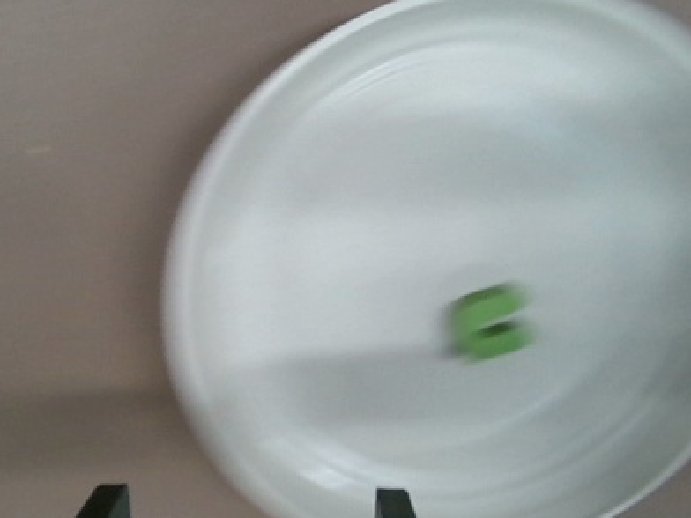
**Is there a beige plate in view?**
yes

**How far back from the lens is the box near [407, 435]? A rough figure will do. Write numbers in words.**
not visible

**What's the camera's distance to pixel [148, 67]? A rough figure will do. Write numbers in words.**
two hundred twelve millimetres

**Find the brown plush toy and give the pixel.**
can't see any brown plush toy

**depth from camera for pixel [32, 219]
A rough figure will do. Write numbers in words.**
two hundred twenty-one millimetres

